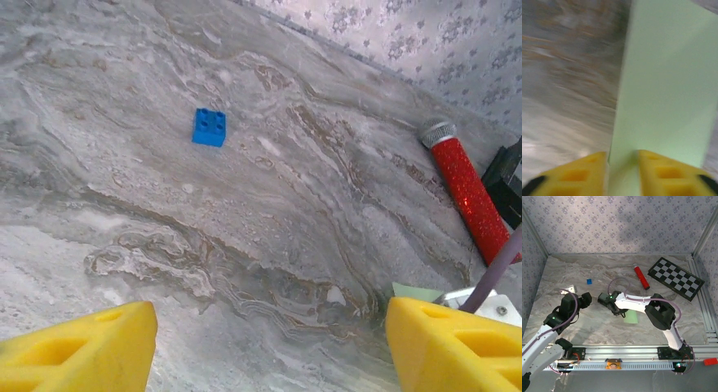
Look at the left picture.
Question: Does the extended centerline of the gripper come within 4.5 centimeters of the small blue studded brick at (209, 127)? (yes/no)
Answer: No

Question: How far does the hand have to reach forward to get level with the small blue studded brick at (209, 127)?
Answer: Approximately 10.2 inches.

